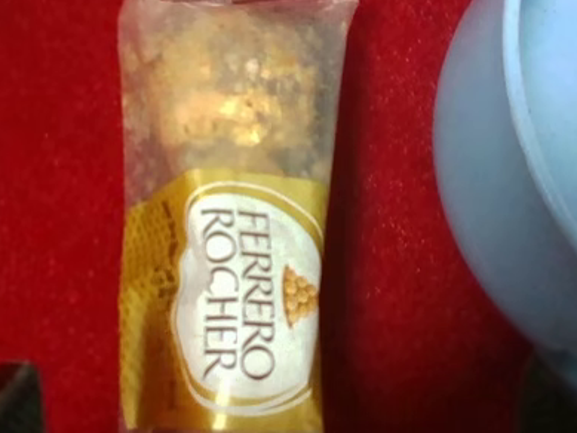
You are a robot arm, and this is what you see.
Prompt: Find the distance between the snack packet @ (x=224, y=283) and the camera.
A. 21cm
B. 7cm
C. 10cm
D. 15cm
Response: D.

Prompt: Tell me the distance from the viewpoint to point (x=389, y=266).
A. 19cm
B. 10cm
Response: A.

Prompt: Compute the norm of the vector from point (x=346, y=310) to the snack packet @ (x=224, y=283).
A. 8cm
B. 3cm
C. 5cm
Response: C.

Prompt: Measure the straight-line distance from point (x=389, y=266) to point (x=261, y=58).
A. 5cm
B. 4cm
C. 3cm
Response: A.

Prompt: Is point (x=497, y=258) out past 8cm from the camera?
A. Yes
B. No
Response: A.

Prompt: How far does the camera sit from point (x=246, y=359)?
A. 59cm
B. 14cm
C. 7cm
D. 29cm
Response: B.

